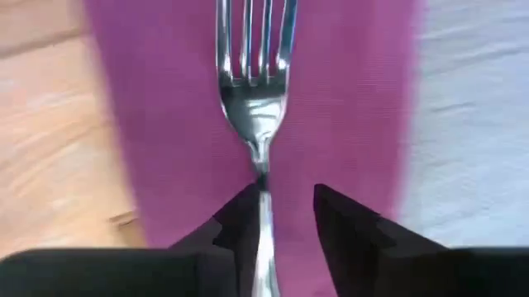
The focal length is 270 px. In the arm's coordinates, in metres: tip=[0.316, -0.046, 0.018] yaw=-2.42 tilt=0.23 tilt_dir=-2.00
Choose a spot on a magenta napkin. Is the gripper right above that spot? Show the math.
Magenta napkin: pixel (336, 148)
Going straight down, the gripper lands at: (277, 178)
Offset right in the picture: about 0.032 m
Offset up in the picture: about 0.013 m
Picture right, in the arm's axes = (cos(yaw), sin(yaw)) = (cos(-2.42), sin(-2.42)) = (-0.751, -0.661)
Picture up, in the arm's axes = (-sin(yaw), cos(yaw)) = (0.661, -0.751)
Move = offset right * picture right + offset up * picture up = 0.032 * (-0.751, -0.661) + 0.013 * (0.661, -0.751) = (-0.015, -0.031) m
Goal = tip + move = (0.316, -0.046) + (-0.015, -0.031) = (0.301, -0.077) m
Distance to move = sqrt((-0.015)^2 + (-0.031)^2) = 0.034 m
Lined up (within 0.02 m)? 0.034 >= 0.02, so no
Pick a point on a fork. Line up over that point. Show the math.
Fork: pixel (252, 95)
Going straight down, the gripper lands at: (277, 178)
Offset right in the picture: about -0.012 m
Offset up in the picture: about 0.040 m
Picture right, in the arm's axes = (cos(yaw), sin(yaw)) = (cos(-2.42), sin(-2.42)) = (-0.751, -0.661)
Picture up, in the arm's axes = (-sin(yaw), cos(yaw)) = (0.661, -0.751)
Move = offset right * picture right + offset up * picture up = -0.012 * (-0.751, -0.661) + 0.040 * (0.661, -0.751) = (0.035, -0.022) m
Goal = tip + move = (0.316, -0.046) + (0.035, -0.022) = (0.351, -0.068) m
Distance to move = sqrt(0.035^2 + (-0.022)^2) = 0.041 m
Lined up to begin with (within 0.02 m)? 0.041 >= 0.02, so no
